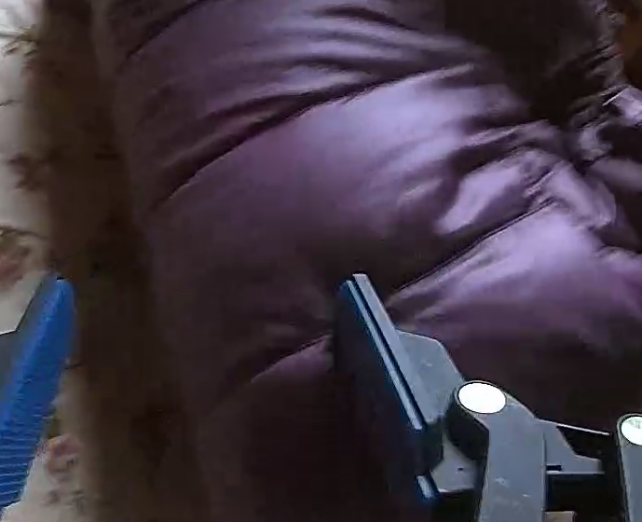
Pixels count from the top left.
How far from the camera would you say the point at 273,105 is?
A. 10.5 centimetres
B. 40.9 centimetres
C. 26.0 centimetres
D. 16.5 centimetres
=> D. 16.5 centimetres
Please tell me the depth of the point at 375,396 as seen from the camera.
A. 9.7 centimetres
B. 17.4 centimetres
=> A. 9.7 centimetres
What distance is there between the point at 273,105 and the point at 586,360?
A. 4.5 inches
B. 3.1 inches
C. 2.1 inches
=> A. 4.5 inches
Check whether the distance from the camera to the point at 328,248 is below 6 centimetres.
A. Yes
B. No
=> B. No
